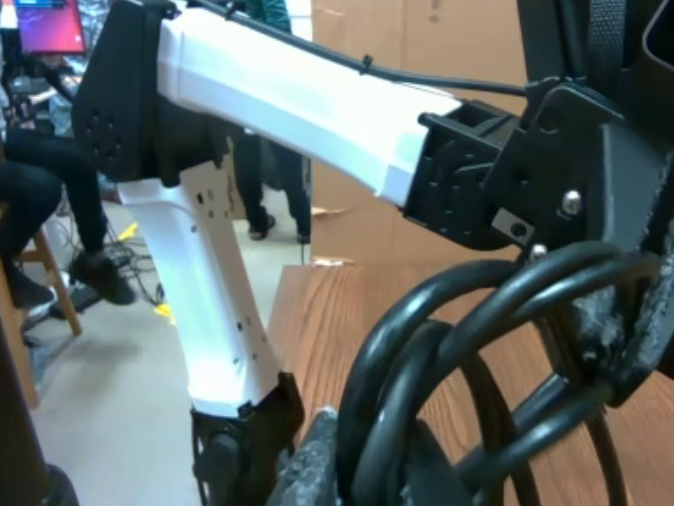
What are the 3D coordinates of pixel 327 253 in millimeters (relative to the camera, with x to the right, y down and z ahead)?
(-15, 1, 1052)

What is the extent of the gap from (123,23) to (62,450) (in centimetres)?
180.0

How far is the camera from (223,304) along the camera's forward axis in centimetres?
43.8

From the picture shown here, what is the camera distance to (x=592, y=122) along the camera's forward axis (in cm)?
17.4

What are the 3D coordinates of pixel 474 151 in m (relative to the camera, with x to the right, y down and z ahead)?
(0.067, -0.049, 0.270)

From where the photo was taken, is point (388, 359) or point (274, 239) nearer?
point (388, 359)

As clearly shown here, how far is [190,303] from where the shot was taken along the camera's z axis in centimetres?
44.3

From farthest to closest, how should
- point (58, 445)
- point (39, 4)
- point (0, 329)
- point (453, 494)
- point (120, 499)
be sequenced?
point (39, 4)
point (58, 445)
point (120, 499)
point (0, 329)
point (453, 494)

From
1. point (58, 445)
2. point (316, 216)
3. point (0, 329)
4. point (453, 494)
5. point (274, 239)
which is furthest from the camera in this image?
point (274, 239)

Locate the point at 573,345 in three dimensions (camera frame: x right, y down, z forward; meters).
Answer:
(0.050, 0.020, 0.118)

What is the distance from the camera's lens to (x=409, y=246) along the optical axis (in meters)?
1.034

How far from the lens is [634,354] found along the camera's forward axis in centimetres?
11.9

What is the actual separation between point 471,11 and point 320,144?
2.220ft

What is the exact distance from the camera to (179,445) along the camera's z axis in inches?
72.47

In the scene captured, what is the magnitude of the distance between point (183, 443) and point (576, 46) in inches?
72.67

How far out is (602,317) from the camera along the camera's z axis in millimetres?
123

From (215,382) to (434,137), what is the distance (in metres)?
0.280

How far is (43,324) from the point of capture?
8.009 ft

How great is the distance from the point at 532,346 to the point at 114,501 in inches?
53.23

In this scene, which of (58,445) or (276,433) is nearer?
(276,433)

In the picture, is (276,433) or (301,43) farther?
(276,433)

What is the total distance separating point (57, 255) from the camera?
254.1 centimetres

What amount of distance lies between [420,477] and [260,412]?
41.4 centimetres
